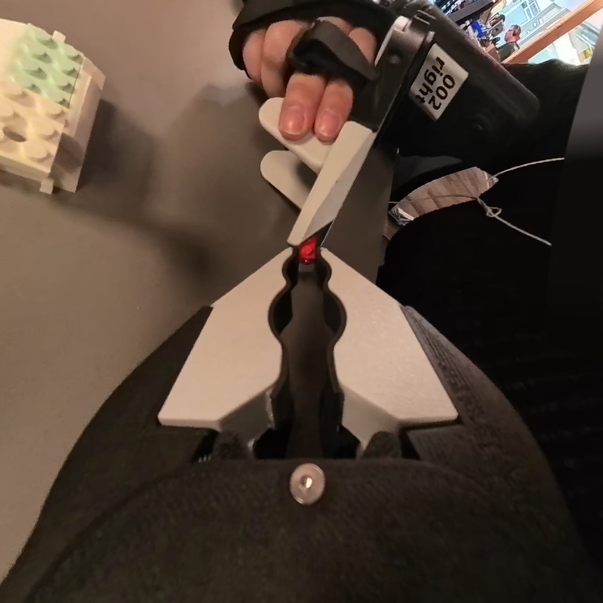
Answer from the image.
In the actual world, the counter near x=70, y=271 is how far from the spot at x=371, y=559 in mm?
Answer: around 126 millimetres
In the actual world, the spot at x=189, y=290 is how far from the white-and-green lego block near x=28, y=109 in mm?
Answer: around 80 millimetres
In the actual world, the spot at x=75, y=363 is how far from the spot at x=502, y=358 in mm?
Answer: around 231 millimetres
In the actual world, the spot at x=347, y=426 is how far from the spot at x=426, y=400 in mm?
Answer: around 21 millimetres
